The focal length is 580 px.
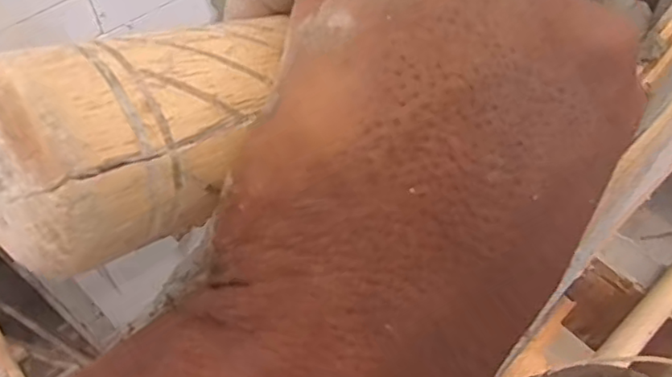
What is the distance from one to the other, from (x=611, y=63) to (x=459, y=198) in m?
0.041

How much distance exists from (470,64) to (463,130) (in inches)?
0.40

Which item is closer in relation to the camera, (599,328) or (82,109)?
(82,109)

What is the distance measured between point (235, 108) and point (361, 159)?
2.4 cm

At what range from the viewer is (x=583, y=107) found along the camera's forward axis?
0.102 metres

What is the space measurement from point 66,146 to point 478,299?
0.064 meters

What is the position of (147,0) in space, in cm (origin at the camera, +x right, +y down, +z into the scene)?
(-66.9, -67.6, 208.2)

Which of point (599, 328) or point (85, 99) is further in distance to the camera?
point (599, 328)

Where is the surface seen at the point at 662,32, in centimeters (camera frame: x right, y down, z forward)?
(11.6, -5.6, 20.1)

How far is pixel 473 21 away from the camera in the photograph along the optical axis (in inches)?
3.44

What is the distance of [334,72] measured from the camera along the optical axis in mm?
84

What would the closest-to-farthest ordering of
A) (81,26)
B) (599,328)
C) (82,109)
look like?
1. (82,109)
2. (599,328)
3. (81,26)

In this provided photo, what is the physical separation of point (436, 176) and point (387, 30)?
0.023m

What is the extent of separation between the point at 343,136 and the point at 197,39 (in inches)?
1.27

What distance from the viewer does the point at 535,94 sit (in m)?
0.096

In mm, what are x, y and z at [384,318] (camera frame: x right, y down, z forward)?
(7, 19, 85)

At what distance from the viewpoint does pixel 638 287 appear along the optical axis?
1.533m

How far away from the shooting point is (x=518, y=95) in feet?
0.306

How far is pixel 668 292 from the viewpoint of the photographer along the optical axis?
1469 mm

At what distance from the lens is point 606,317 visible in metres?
1.681

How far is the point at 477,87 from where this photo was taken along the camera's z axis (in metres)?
0.089

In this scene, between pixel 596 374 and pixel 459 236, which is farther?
pixel 596 374

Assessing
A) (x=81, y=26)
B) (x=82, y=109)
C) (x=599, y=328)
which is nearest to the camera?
(x=82, y=109)
